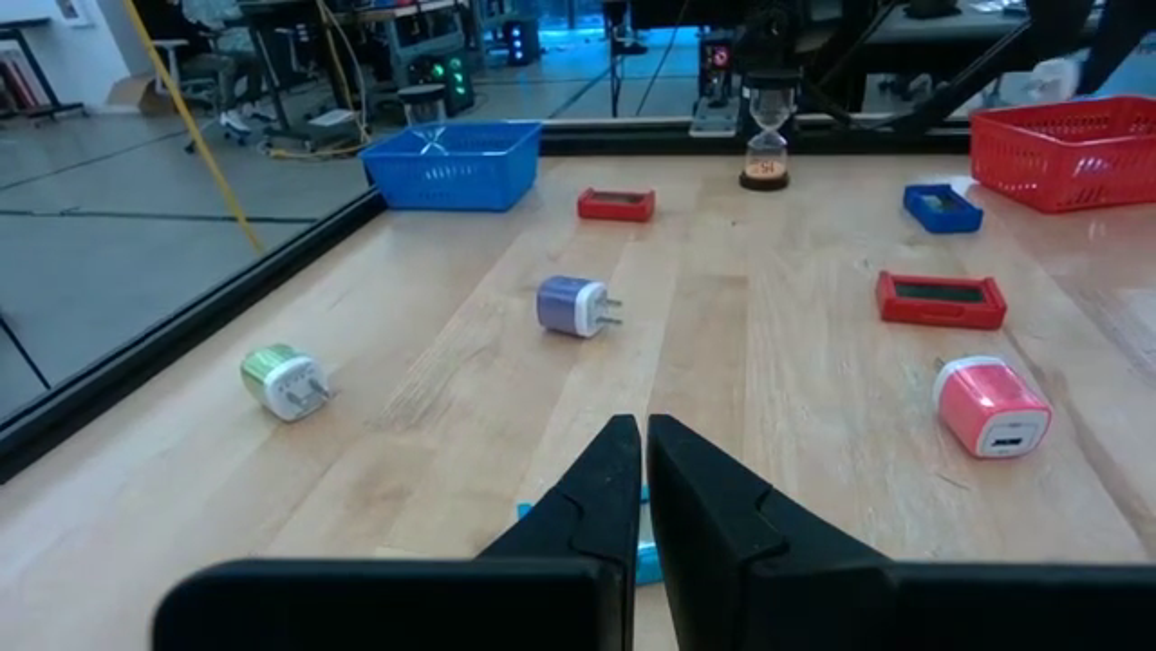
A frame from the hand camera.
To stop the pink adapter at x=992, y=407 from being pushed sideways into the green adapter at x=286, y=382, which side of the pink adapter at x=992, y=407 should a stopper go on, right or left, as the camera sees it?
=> Left
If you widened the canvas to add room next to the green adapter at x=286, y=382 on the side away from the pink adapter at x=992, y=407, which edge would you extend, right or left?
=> Left
